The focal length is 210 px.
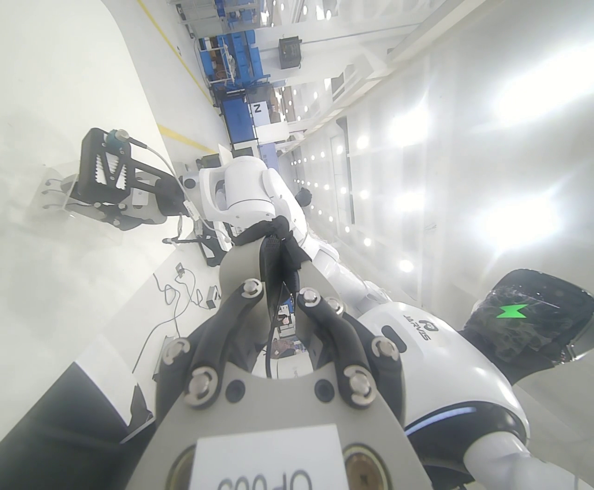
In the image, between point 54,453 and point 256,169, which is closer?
point 256,169

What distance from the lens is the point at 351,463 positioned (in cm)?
4.9

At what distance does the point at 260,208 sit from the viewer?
31.0 cm

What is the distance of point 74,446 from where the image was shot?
1.656ft

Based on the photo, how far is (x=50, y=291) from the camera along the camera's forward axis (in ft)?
0.825

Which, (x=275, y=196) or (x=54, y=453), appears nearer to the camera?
(x=275, y=196)

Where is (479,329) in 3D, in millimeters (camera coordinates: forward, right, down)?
(481, 450, 199)

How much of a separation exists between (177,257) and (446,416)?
2.034 meters

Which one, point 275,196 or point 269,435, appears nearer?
point 269,435

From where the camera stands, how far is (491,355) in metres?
0.451

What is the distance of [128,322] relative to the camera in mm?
1228

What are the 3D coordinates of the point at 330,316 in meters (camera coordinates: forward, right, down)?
(0.084, 0.018, 0.029)

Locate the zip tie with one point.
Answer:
(270, 325)

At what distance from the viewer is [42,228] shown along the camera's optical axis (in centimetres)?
25.9

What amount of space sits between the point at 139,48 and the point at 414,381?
3378 millimetres

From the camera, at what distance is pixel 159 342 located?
142.9 centimetres

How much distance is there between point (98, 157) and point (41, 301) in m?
0.185

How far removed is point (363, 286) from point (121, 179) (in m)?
0.630
